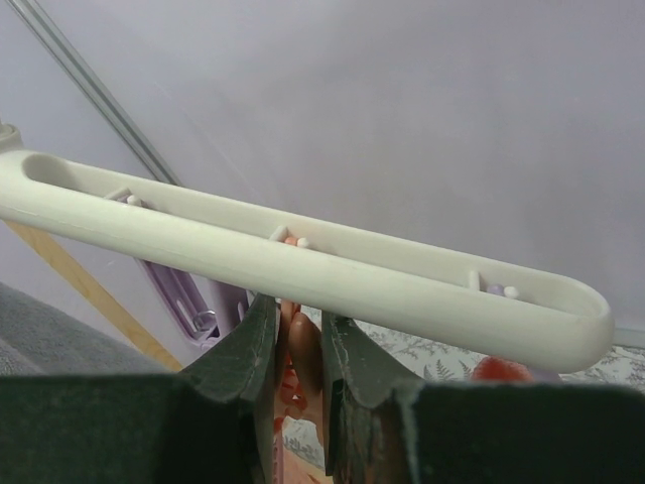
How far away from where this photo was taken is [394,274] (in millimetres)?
104

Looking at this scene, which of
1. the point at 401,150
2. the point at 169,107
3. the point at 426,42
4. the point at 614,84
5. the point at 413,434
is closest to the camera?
the point at 413,434

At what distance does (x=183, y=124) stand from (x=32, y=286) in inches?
14.66

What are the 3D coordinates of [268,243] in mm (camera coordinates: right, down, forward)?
(-14, 0, 110)

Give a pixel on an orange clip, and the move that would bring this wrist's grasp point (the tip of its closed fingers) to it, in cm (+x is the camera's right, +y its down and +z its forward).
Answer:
(304, 348), offset (0.2, 0.7, -3.6)

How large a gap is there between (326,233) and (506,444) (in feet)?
0.286

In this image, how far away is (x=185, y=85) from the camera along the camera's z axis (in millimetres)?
635

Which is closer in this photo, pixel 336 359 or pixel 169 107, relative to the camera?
pixel 336 359

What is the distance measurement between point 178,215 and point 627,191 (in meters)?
0.426

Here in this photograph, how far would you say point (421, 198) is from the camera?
542mm

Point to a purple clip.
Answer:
(186,304)

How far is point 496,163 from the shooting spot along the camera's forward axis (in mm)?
457

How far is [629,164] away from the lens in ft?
1.275

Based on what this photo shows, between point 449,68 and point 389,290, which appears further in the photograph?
point 449,68

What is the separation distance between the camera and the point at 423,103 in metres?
0.453

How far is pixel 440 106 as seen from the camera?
0.444m

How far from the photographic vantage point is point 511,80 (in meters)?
0.392

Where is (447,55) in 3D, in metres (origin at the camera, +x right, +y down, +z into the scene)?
(0.116, -0.172, 0.408)

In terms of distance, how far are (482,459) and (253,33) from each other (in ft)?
1.802
